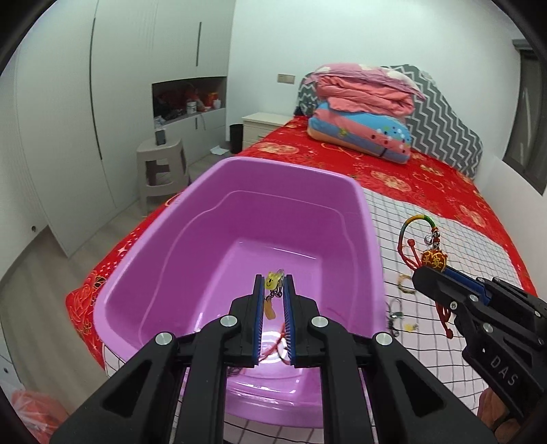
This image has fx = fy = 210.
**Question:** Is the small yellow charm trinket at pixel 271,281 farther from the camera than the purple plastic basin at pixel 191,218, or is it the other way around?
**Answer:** The purple plastic basin.

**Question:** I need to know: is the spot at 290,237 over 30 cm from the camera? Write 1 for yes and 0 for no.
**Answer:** 1

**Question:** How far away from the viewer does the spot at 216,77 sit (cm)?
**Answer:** 170.3 cm.

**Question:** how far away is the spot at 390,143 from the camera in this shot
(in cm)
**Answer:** 97.1 cm.

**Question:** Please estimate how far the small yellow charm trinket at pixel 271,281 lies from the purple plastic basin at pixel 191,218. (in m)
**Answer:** 0.203 m.

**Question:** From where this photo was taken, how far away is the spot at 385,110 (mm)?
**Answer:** 920 mm.

